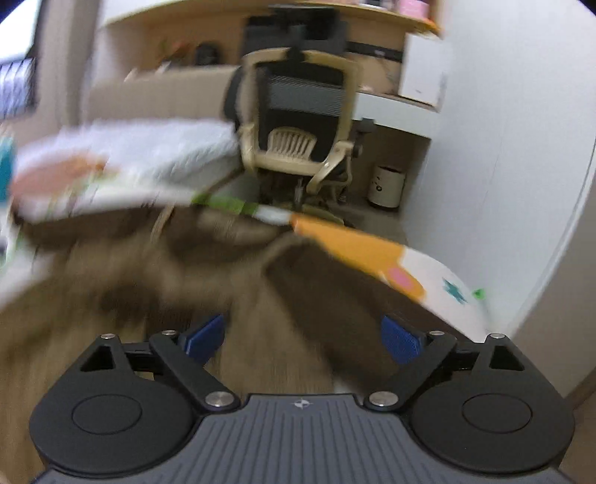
Which lies at the greater depth: the surface at (509, 264) or the chair at (298, 123)?
Answer: The chair at (298, 123)
Distance of the surface at (405, 84) from camera < 70 cm? Reply YES or NO.
Answer: NO
How far into the scene is the surface at (453, 81), counting from the camera, in centimeters?
Answer: 98.1 cm
Are the camera and the surface at (448, 151) separated by more than 200 cm? Reply YES or NO.
Answer: NO
how far behind the surface at (124, 187), depth-wise, is the surface at (393, 85), in centimeters?
Answer: 114.9 cm
I want to know how far the surface at (265, 77) is from the camera. (Unit: centimeters)
Answer: 96.4 cm
What is the true 3D distance from the chair at (298, 123) to the surface at (405, 84), in centimeters?
Answer: 78.8 cm
Estimate, in the real 3D scene, the distance from the surface at (448, 151) to the surface at (509, 264). (Unit: centimeters)
Answer: 69.7 cm
